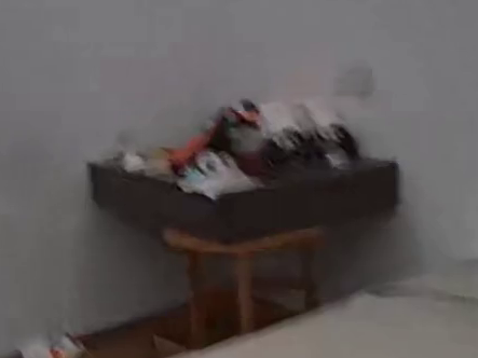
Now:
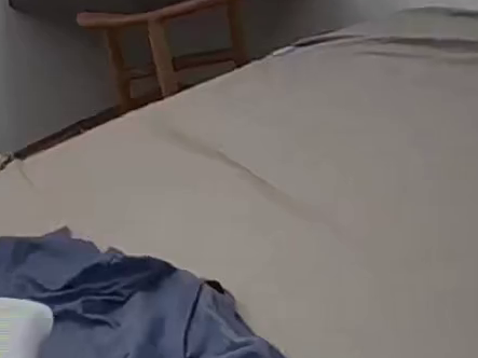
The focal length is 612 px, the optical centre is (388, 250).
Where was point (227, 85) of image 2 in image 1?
[311, 331]
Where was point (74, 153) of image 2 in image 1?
out of view
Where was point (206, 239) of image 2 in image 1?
out of view
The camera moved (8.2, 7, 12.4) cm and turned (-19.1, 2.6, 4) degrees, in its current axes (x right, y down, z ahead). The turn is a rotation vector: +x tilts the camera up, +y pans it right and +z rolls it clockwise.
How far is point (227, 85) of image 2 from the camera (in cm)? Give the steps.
In image 1: (311, 331)
Lens distortion: too large to triangulate
Estimated depth ≈ 105.5 cm
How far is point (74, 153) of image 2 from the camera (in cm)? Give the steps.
In image 1: out of view, so can't triangulate
Estimated depth ≈ 85.6 cm
